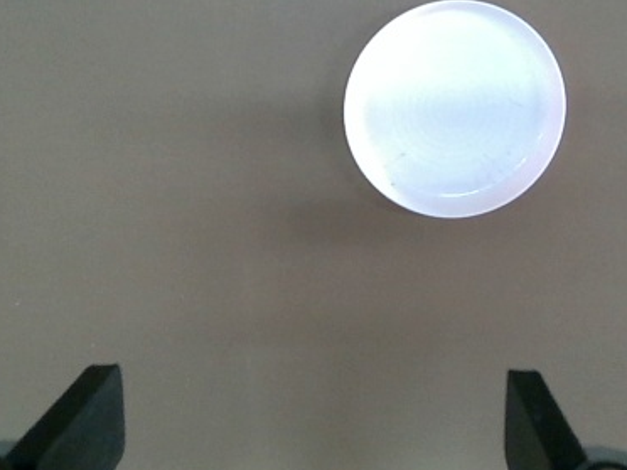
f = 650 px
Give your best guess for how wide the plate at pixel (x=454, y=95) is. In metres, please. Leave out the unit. 0.186
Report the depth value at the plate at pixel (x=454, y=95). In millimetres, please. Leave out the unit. 554
